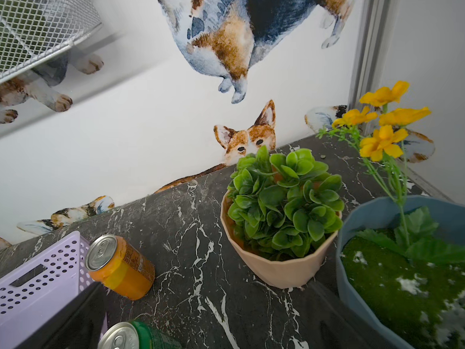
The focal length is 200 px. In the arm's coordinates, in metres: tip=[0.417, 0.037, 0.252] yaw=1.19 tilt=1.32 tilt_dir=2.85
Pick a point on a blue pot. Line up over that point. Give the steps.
Blue pot: at (379, 218)
Spot straight below the gripper: below the image
Error right in the image ≈ 0.154 m
Error up in the image ≈ 0.102 m
Image right, in the arm's axes = (cos(yaw), sin(yaw)) = (cos(1.19), sin(1.19)) = (0.372, 0.928)
Image up, in the arm's axes = (-sin(yaw), cos(yaw)) = (-0.928, 0.372)
Move = error right * image right + error up * image up = 0.154 * (0.372, 0.928) + 0.102 * (-0.928, 0.372) = (-0.037, 0.181) m
Goal = tip + move = (0.417, 0.037) + (-0.037, 0.181) = (0.380, 0.218) m
Distance to move = sqrt((-0.037)^2 + 0.181^2) = 0.185 m
Lined up to begin with (within 0.02 m)? 0.185 >= 0.02, so no
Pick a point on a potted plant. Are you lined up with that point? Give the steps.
Potted plant: at (283, 205)
Spot straight below the gripper: below the image
Error right in the image ≈ 0.056 m
Error up in the image ≈ 0.105 m
Image right, in the arm's axes = (cos(yaw), sin(yaw)) = (cos(1.19), sin(1.19)) = (0.372, 0.928)
Image up, in the arm's axes = (-sin(yaw), cos(yaw)) = (-0.928, 0.372)
Move = error right * image right + error up * image up = 0.056 * (0.372, 0.928) + 0.105 * (-0.928, 0.372) = (-0.077, 0.091) m
Goal = tip + move = (0.417, 0.037) + (-0.077, 0.091) = (0.340, 0.128) m
Distance to move = sqrt((-0.077)^2 + 0.091^2) = 0.119 m
Lined up (within 0.02 m)? 0.119 >= 0.02, so no
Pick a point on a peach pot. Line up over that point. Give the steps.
Peach pot: at (285, 274)
Spot straight below the gripper: below the image
Error right in the image ≈ 0.042 m
Error up in the image ≈ 0.064 m
Image right, in the arm's axes = (cos(yaw), sin(yaw)) = (cos(1.19), sin(1.19)) = (0.372, 0.928)
Image up, in the arm's axes = (-sin(yaw), cos(yaw)) = (-0.928, 0.372)
Move = error right * image right + error up * image up = 0.042 * (0.372, 0.928) + 0.064 * (-0.928, 0.372) = (-0.044, 0.063) m
Goal = tip + move = (0.417, 0.037) + (-0.044, 0.063) = (0.373, 0.100) m
Distance to move = sqrt((-0.044)^2 + 0.063^2) = 0.077 m
Lined up to begin with (within 0.02 m)? 0.077 >= 0.02, so no
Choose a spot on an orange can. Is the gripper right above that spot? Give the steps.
Orange can: at (115, 264)
Spot straight below the gripper: below the image
Error right in the image ≈ -0.187 m
Error up in the image ≈ 0.102 m
Image right, in the arm's axes = (cos(yaw), sin(yaw)) = (cos(1.19), sin(1.19)) = (0.372, 0.928)
Image up, in the arm's axes = (-sin(yaw), cos(yaw)) = (-0.928, 0.372)
Move = error right * image right + error up * image up = -0.187 * (0.372, 0.928) + 0.102 * (-0.928, 0.372) = (-0.164, -0.136) m
Goal = tip + move = (0.417, 0.037) + (-0.164, -0.136) = (0.253, -0.099) m
Distance to move = sqrt((-0.164)^2 + (-0.136)^2) = 0.213 m
Lined up (within 0.02 m)? 0.213 >= 0.02, so no
